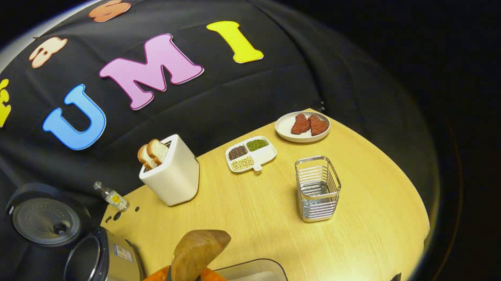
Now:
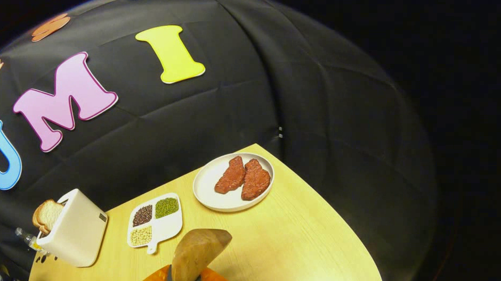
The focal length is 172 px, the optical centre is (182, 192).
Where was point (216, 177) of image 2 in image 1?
[290, 125]
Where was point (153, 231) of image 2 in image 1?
[253, 159]
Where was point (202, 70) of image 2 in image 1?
[261, 55]
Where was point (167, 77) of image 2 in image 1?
[238, 58]
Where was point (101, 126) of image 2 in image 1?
[188, 90]
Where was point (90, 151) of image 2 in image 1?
[179, 109]
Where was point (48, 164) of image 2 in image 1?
[134, 121]
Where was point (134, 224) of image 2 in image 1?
[231, 159]
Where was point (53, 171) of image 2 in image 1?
[139, 126]
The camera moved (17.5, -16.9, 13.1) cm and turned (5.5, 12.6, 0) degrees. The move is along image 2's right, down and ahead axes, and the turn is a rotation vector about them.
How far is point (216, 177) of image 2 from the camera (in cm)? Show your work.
In image 1: (290, 125)
Lens distortion: too large to triangulate
Depth ~ 45.3 cm
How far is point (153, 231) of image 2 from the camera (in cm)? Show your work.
In image 1: (253, 159)
Lens distortion: too large to triangulate
Depth ~ 39.3 cm
